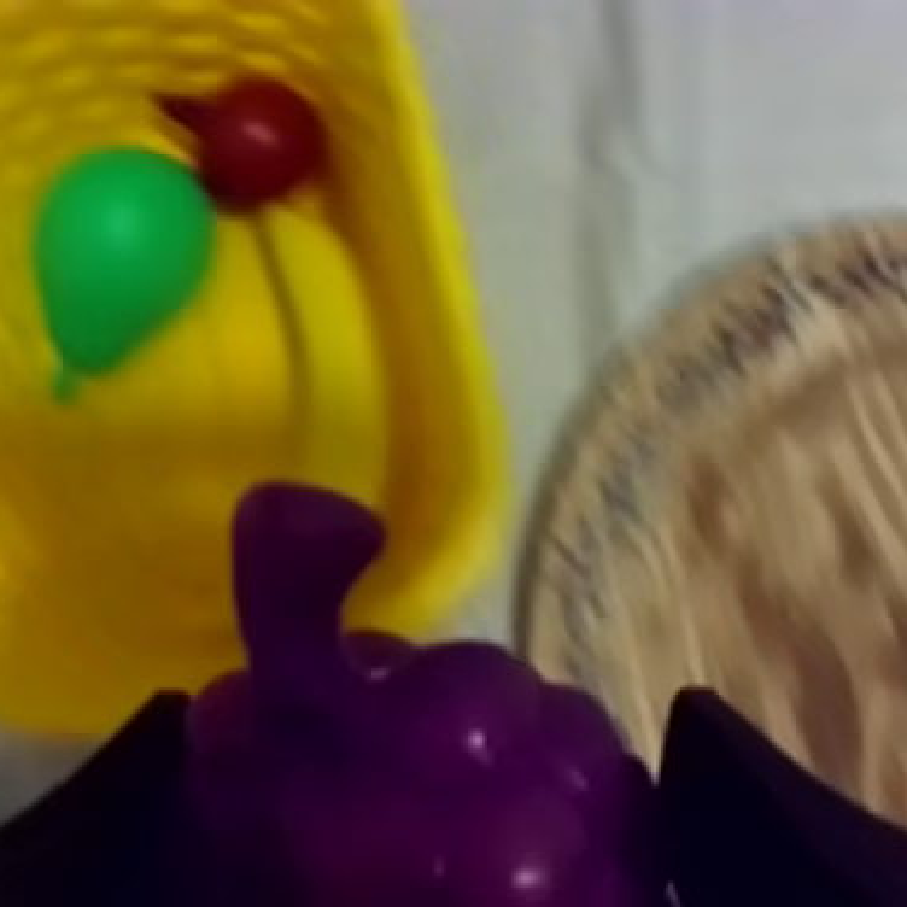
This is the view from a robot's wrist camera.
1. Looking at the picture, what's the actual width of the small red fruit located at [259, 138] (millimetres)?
Around 49 millimetres across.
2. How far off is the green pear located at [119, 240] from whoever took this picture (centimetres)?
31.9 centimetres from the camera.
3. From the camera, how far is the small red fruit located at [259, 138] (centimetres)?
Depth: 33.4 centimetres.
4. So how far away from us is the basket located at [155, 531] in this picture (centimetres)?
Somewhere near 35.1 centimetres.
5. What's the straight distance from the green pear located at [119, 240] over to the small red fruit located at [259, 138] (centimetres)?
Roughly 6.5 centimetres in a straight line.
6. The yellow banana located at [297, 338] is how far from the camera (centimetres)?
It's about 35.4 centimetres away.
